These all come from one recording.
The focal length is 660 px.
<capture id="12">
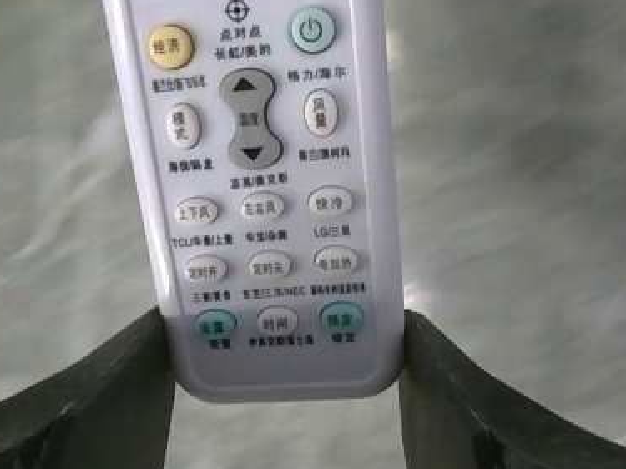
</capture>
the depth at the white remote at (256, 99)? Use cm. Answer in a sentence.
The white remote at (256, 99) appears at a camera distance of 11.6 cm.
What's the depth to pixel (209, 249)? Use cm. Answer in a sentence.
Seen from the camera, pixel (209, 249) lies at a depth of 12.6 cm.
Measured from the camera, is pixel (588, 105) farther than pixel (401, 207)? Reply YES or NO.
NO.
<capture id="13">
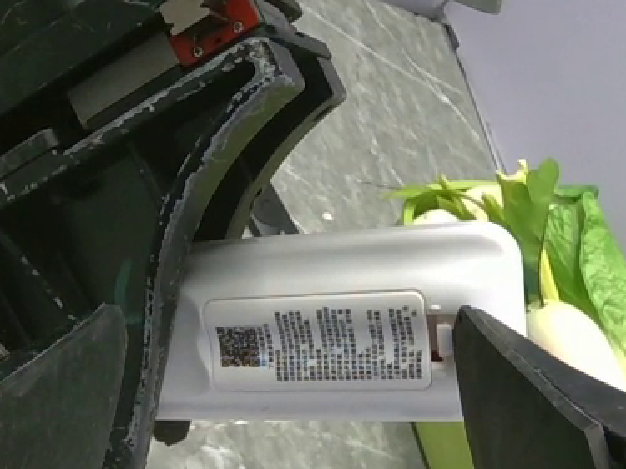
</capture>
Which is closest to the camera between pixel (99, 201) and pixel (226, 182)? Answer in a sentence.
Between pixel (99, 201) and pixel (226, 182), the one more in the foreground is pixel (99, 201).
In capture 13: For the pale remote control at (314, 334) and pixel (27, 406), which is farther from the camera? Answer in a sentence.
Of the pale remote control at (314, 334) and pixel (27, 406), the more remote from the camera is the pale remote control at (314, 334).
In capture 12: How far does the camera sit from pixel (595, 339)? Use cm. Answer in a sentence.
The range from the camera to pixel (595, 339) is 19.1 cm.
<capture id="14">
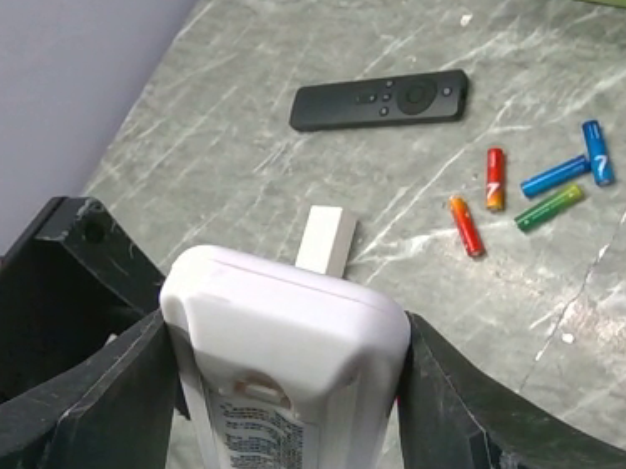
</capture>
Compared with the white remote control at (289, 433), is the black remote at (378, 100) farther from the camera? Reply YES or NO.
YES.
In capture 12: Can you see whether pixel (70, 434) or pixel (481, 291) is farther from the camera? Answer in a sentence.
Of pixel (70, 434) and pixel (481, 291), the more distant from the viewpoint is pixel (481, 291).
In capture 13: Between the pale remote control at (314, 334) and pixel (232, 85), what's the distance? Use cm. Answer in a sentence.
Taking depth into account, the pale remote control at (314, 334) and pixel (232, 85) are 6.1 cm apart.
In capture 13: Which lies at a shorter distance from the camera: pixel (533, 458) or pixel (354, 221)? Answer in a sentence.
From the camera's viewpoint, the closer of pixel (533, 458) and pixel (354, 221) is pixel (533, 458).
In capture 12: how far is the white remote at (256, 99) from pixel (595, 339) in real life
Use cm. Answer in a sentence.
The Euclidean distance from pixel (595, 339) to the white remote at (256, 99) measures 13.1 cm.
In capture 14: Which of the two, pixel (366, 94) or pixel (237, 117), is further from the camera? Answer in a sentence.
Depth comparison of pixel (366, 94) and pixel (237, 117): the farther is pixel (237, 117).
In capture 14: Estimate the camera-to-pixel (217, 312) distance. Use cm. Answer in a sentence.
From the lens, pixel (217, 312) is about 12.2 cm away.
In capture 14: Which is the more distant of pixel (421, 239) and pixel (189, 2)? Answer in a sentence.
Given pixel (421, 239) and pixel (189, 2), the farther one from the lens is pixel (189, 2).
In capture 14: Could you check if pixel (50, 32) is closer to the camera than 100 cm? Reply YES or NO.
YES.
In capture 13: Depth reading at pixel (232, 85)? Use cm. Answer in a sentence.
The camera is separated from pixel (232, 85) by 13.6 cm.
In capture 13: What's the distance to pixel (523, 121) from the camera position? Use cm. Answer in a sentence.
The camera sees pixel (523, 121) at a depth of 81.0 cm.
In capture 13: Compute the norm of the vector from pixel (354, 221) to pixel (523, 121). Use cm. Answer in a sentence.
As the crow flies, pixel (354, 221) to pixel (523, 121) is 31.5 cm.
